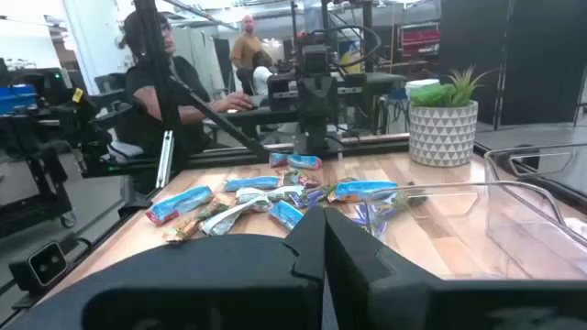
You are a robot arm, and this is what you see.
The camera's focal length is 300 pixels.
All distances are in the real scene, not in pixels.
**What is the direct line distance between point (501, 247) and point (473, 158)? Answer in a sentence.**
The direct distance between point (501, 247) and point (473, 158) works out to 13.8 inches.

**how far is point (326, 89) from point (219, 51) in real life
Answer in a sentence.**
The direct distance between point (219, 51) and point (326, 89) works out to 190.2 inches.

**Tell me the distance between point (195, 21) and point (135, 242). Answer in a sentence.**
Measured point to point, point (195, 21) and point (135, 242) are 196.8 inches apart.

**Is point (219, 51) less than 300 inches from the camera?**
Yes.

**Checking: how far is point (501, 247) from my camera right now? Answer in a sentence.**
In camera coordinates, point (501, 247) has a depth of 14.3 inches.

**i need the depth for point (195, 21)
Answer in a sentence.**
Along the camera's viewing axis, point (195, 21) is 183.2 inches out.

